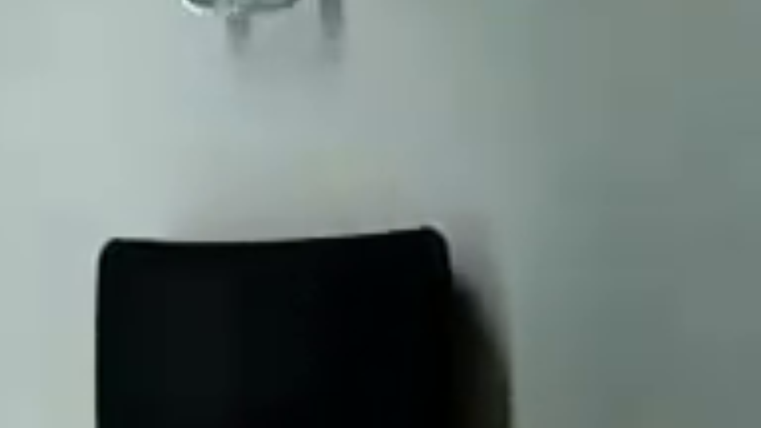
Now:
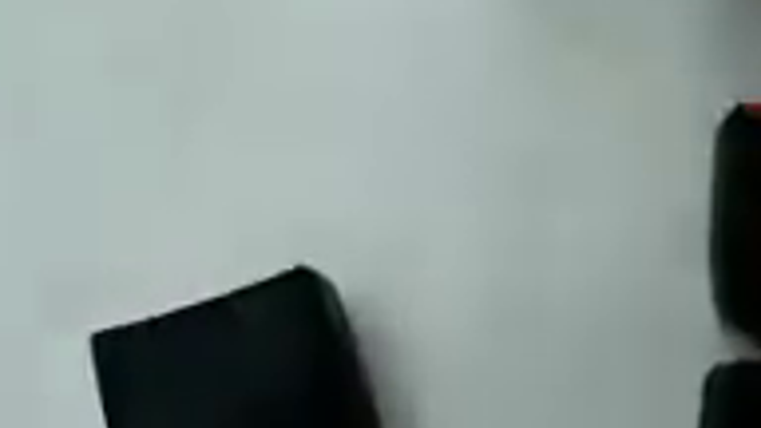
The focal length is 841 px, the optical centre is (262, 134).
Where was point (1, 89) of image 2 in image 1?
out of view
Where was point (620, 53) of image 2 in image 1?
out of view
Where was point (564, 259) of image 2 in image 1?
out of view
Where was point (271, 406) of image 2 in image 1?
out of view
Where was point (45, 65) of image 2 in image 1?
out of view
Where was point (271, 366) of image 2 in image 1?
out of view
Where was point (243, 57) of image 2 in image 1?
out of view
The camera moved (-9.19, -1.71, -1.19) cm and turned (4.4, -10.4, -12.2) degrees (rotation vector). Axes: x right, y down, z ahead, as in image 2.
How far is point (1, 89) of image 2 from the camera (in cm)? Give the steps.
Same point in image 1: out of view, so can't triangulate
Estimated depth ≈ 23.1 cm
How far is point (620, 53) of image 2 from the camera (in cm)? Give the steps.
Same point in image 1: out of view, so can't triangulate
Estimated depth ≈ 18.9 cm
